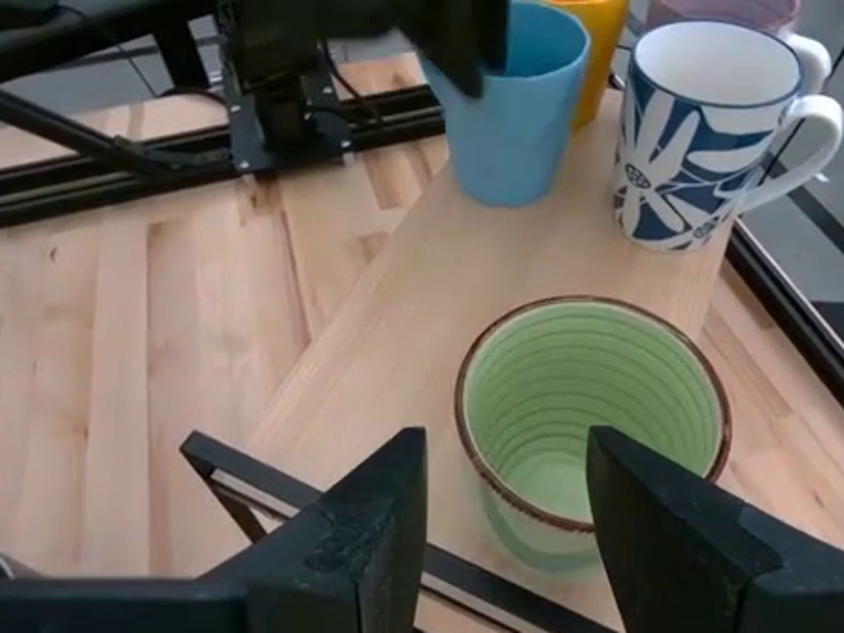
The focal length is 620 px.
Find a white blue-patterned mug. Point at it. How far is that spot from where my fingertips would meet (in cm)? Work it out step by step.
Where the fingertips would meet: at (513, 448), depth ≈ 10.9 cm
White blue-patterned mug: at (722, 76), depth ≈ 30.9 cm
Forward = object depth - fingertip depth = 30.9 - 10.9 = 20.0 cm
Right of the fingertips ≈ 12.6 cm
Down from the fingertips ≈ -15.4 cm
Total distance = √(forward² + right² + down²) = √(20.0² + 12.6² + (-15.4)²) = 28.2 cm
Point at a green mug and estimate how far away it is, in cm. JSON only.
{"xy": [580, 365], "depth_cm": 23.9}
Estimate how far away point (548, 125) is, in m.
0.364
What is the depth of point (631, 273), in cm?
37.3
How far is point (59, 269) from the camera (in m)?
0.590
